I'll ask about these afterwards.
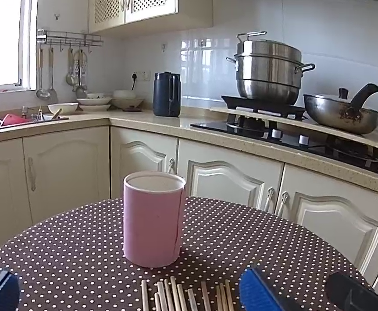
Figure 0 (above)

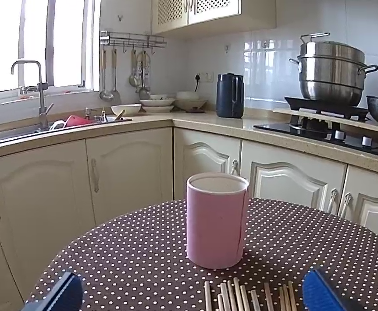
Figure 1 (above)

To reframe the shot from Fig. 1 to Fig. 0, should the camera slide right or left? right
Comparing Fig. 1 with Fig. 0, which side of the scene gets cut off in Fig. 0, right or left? left
